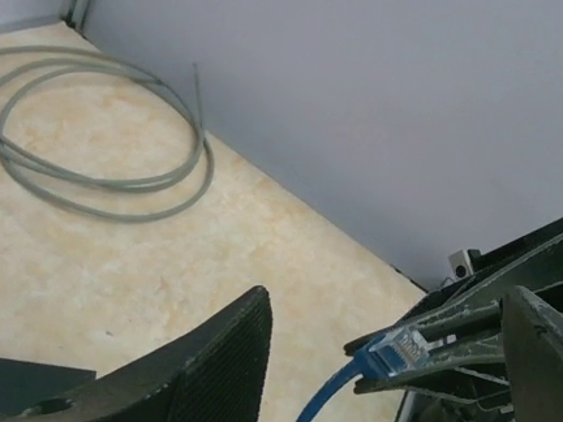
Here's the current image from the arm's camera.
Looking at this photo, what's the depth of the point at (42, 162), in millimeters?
~688 millimeters
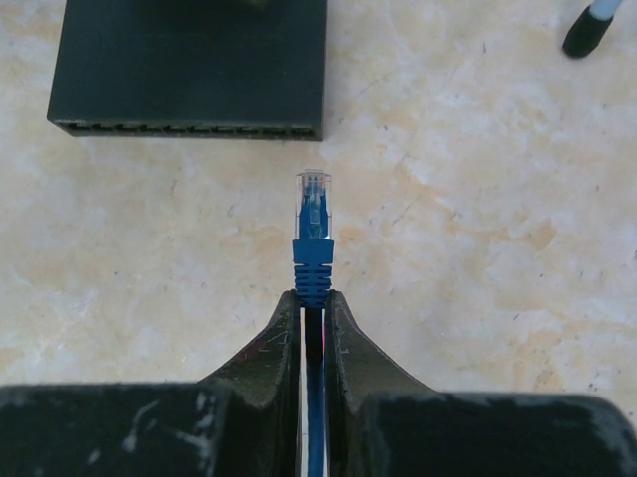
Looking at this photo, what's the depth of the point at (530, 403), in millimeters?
~33 millimeters
